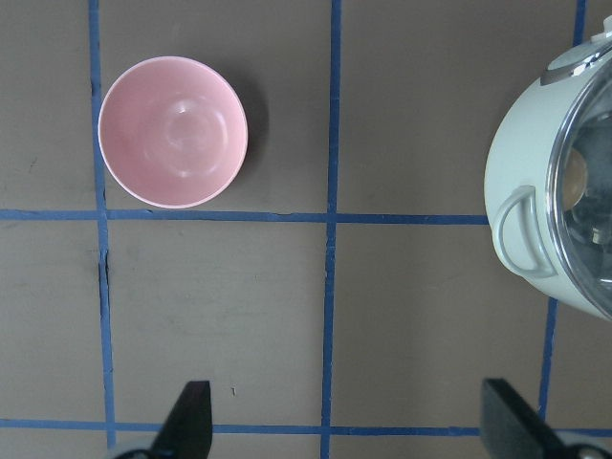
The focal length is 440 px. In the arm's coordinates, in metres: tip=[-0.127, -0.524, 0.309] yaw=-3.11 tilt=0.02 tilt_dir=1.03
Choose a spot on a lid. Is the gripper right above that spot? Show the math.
Lid: at (579, 184)
Where the gripper would land: (323, 250)
Gap right in the picture ≈ 0.232 m
Gap up in the picture ≈ 0.069 m
Picture right, in the arm's axes = (cos(yaw), sin(yaw)) = (cos(-3.11), sin(-3.11)) = (-1.000, -0.032)
Picture up, in the arm's axes = (-sin(yaw), cos(yaw)) = (0.032, -1.000)
Move = gap right * picture right + gap up * picture up = 0.232 * (-1.000, -0.032) + 0.069 * (0.032, -1.000) = (-0.230, -0.076) m
Goal = tip + move = (-0.127, -0.524) + (-0.230, -0.076) = (-0.357, -0.600) m
Length of the move = sqrt((-0.230)^2 + (-0.076)^2) = 0.242 m
Lined up (within 0.02 m)? 0.242 >= 0.02, so no
